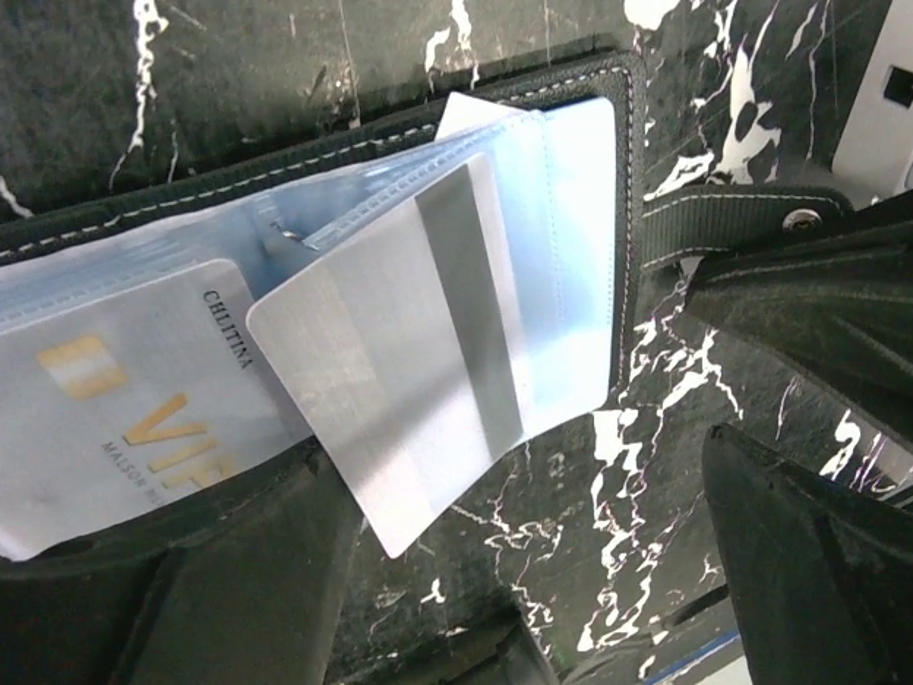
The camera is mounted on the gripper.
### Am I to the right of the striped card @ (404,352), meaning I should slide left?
yep

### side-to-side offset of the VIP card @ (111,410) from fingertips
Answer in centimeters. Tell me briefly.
7 cm left, approximately.

